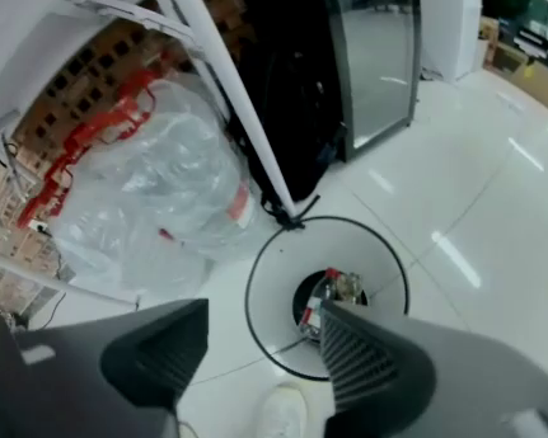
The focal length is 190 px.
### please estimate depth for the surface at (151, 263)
Roughly 16.1 in.

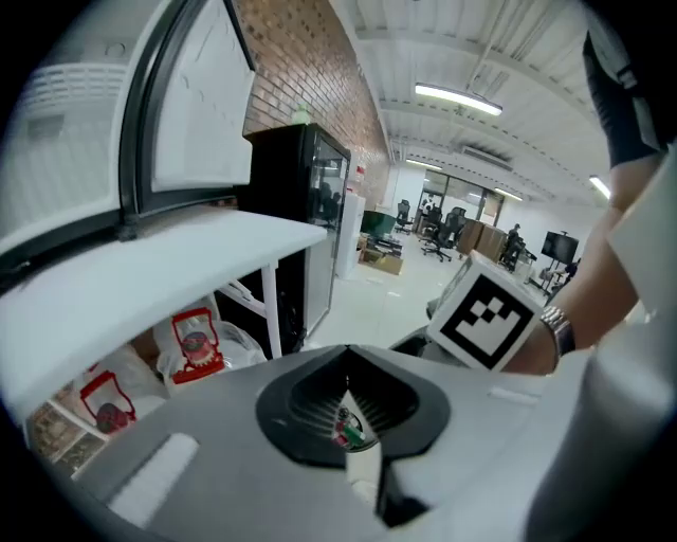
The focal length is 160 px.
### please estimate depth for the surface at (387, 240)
Roughly 77.0 in.

